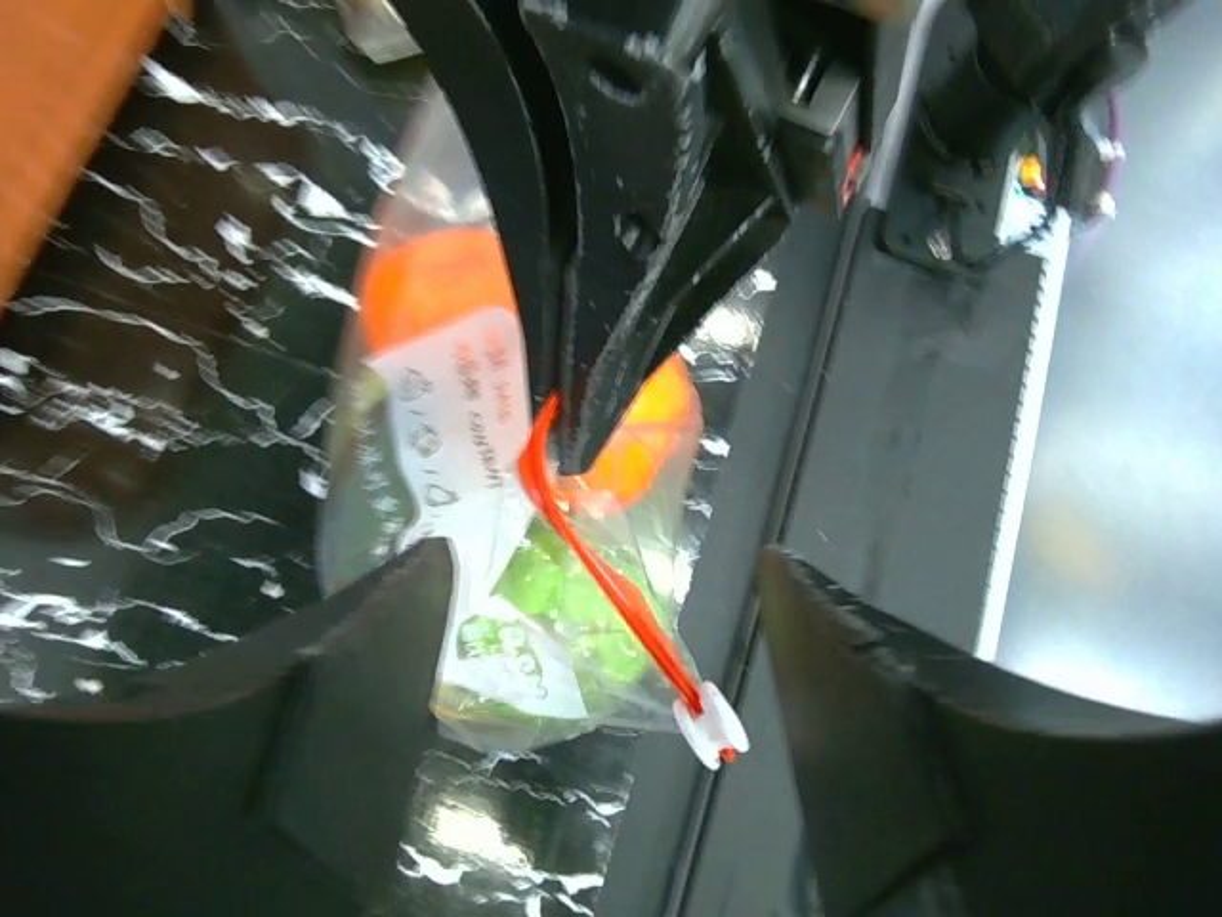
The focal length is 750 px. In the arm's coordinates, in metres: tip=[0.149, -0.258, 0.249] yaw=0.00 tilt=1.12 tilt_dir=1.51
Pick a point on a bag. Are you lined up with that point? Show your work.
Bag: at (562, 648)
Spot straight below the gripper: (594, 572)
Error right in the image ~ -0.006 m
Error up in the image ~ -0.017 m
Image right, in the arm's axes = (cos(yaw), sin(yaw)) = (cos(0.00), sin(0.00)) = (1.000, 0.000)
Image up, in the arm's axes = (-sin(yaw), cos(yaw)) = (0.000, 1.000)
Move = error right * image right + error up * image up = -0.006 * (1.000, 0.000) + (-0.017) * (0.000, 1.000) = (-0.006, -0.017) m
Goal = tip + move = (0.149, -0.258) + (-0.006, -0.017) = (0.143, -0.275) m
Distance to move = sqrt((-0.006)**2 + (-0.017)**2) = 0.018 m
Lined up (within 0.02 m)? 0.018 < 0.02, so yes
